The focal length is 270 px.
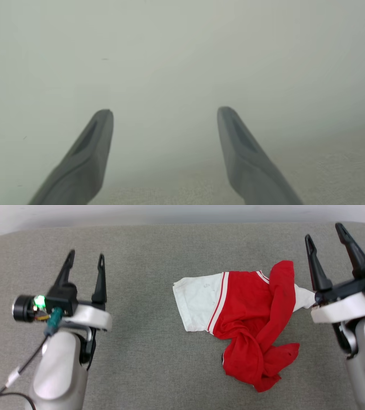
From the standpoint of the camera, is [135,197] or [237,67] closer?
[135,197]

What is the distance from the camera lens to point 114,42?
48.3 centimetres

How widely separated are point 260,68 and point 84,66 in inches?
13.50

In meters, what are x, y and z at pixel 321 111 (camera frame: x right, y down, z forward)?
(0.303, 0.019, 0.577)

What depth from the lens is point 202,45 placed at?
50.0cm

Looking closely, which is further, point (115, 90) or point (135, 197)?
point (115, 90)

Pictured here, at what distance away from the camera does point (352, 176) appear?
0.314 m

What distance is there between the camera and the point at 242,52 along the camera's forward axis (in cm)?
51.2

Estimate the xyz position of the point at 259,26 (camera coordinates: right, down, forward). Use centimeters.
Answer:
(14.5, -14.5, 49.7)

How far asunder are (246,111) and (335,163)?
233 millimetres

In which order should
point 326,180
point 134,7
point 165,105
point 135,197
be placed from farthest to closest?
point 165,105 > point 134,7 > point 135,197 > point 326,180

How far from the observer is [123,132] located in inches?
21.60

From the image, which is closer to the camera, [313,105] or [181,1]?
[181,1]

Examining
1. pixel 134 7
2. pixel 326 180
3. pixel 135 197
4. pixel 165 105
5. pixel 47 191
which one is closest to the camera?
pixel 47 191

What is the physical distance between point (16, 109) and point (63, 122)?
0.304 feet

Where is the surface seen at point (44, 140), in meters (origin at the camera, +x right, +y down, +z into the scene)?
(-0.285, 0.078, 0.539)

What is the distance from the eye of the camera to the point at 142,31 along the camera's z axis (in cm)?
48.0

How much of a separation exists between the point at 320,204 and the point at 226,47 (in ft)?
1.036

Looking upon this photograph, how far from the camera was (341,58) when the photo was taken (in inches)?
21.15

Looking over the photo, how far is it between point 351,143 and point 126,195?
332 mm

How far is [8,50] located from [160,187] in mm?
370

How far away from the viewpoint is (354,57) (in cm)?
53.9

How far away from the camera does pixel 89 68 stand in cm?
49.5
